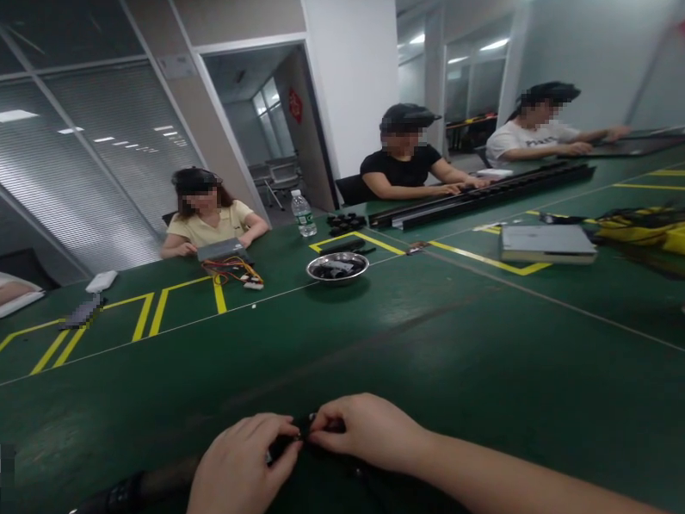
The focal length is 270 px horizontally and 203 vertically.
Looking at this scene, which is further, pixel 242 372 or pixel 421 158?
pixel 421 158

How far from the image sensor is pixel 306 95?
2.532m

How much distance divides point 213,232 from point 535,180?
1.388 meters

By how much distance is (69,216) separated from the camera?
2754 mm

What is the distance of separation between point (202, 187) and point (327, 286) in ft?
3.038

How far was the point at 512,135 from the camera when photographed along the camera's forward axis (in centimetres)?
178.5

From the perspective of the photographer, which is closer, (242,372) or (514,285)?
(242,372)

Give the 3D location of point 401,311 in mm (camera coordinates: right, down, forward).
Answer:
(112, 146, 559)

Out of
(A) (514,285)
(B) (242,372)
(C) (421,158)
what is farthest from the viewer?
(C) (421,158)

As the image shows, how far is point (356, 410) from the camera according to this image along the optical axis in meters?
0.308

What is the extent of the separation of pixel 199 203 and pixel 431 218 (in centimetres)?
99.7

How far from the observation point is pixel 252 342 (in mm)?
503

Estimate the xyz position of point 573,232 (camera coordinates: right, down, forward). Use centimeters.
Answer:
(52.9, -7.5, 72.8)

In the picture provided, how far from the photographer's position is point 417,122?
118.7 centimetres

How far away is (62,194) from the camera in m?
2.775

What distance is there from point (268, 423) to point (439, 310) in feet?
1.279

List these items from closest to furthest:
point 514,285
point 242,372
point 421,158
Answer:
point 242,372 < point 514,285 < point 421,158

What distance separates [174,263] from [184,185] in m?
0.460

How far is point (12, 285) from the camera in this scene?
0.867 metres

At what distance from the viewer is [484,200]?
103.5 cm

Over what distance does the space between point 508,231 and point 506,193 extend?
385 millimetres

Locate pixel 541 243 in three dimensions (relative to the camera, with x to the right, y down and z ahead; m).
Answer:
(0.438, -0.039, 0.689)
